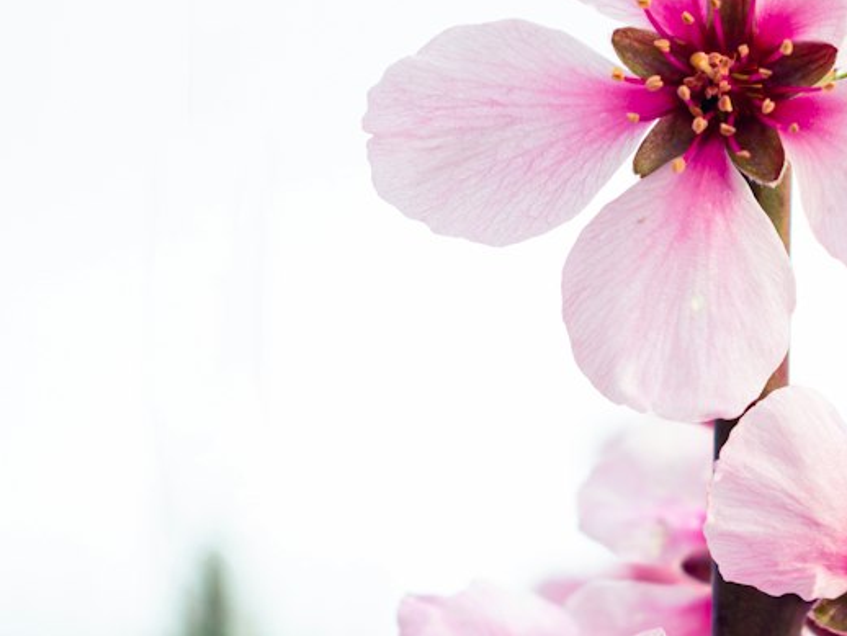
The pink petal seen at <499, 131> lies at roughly 186 millimeters from the camera.
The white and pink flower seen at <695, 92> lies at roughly 189 millimeters from the camera.
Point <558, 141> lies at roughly 188 millimeters from the camera.
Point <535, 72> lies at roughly 186 millimeters from the camera.
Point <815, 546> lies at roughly 183 millimeters from the camera.
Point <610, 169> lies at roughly 188 millimeters from the camera.
